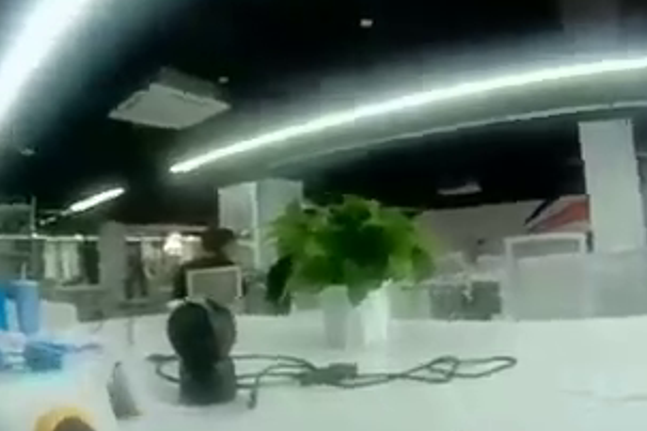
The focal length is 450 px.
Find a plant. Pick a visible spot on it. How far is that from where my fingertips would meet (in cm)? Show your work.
Where the fingertips would meet: pixel (413, 424), depth ≈ 12.8 cm
Plant: pixel (357, 244), depth ≈ 86.3 cm
Forward = object depth − fingertip depth = 86.3 − 12.8 = 73.5 cm
Right of the fingertips ≈ -4.5 cm
Down from the fingertips ≈ -4.7 cm
Distance = √(forward² + right² + down²) = √(73.5² + (-4.5)² + (-4.7)²) = 73.8 cm
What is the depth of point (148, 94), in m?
3.150
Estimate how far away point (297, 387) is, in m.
0.601
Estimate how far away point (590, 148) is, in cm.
424.3
